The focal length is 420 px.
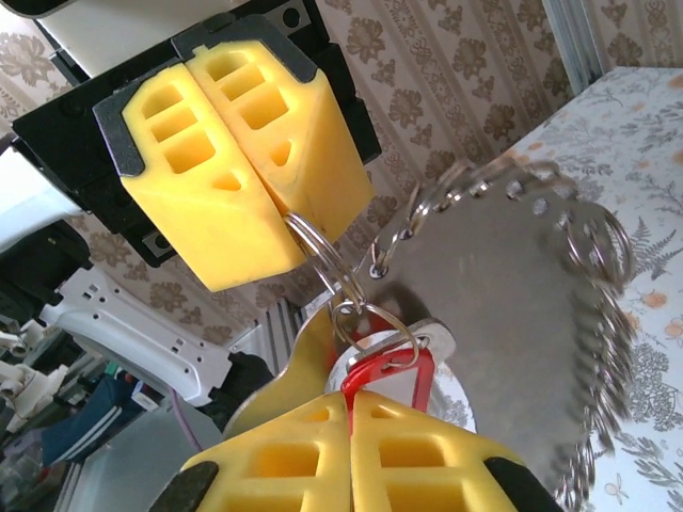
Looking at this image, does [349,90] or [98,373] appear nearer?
[349,90]

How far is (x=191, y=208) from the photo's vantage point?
0.271ft

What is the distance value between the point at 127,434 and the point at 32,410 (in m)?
0.537

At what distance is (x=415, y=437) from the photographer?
7.0 centimetres

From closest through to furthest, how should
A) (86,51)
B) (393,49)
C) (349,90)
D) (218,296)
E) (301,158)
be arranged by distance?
(301,158) → (86,51) → (349,90) → (393,49) → (218,296)

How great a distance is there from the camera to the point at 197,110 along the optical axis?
0.095 metres

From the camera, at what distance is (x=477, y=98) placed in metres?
0.774

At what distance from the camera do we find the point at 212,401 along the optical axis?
467 mm

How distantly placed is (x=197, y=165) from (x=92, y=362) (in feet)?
4.393

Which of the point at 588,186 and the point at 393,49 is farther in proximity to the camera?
the point at 393,49

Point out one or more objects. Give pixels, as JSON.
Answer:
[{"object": "small ring", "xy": [368, 317]}]

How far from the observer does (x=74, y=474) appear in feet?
2.754

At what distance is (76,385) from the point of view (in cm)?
115.4

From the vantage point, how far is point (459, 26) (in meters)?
0.710

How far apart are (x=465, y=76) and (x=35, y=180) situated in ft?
2.300

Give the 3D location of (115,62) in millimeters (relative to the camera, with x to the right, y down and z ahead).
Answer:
(-73, -61, 131)

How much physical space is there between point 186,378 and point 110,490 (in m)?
0.459

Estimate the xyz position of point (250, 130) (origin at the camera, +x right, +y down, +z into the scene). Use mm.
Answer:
(-20, -26, 88)
